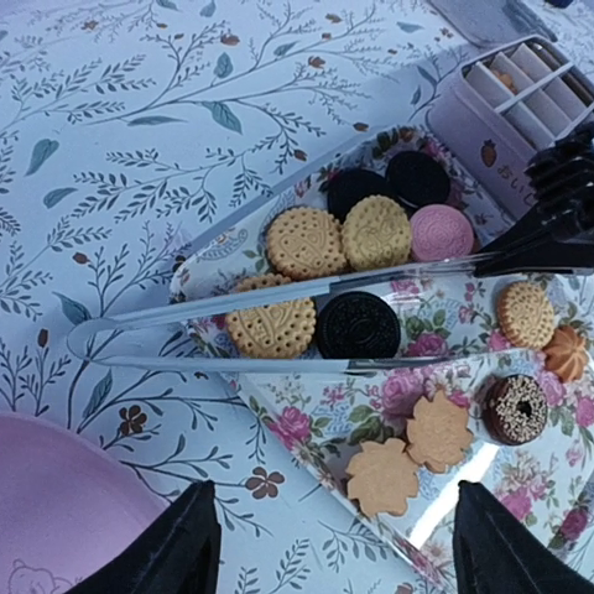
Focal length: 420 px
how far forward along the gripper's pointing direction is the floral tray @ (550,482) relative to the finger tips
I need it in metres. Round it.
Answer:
0.10
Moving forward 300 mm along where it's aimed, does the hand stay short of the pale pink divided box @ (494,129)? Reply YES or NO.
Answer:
NO
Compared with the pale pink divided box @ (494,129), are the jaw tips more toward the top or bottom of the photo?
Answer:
bottom
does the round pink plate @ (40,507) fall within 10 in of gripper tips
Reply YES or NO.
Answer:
YES
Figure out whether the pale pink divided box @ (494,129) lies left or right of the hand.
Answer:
right
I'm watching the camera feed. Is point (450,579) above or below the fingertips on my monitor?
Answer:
below
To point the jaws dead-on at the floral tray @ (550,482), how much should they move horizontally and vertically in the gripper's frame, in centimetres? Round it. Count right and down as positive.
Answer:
[+14, +13]
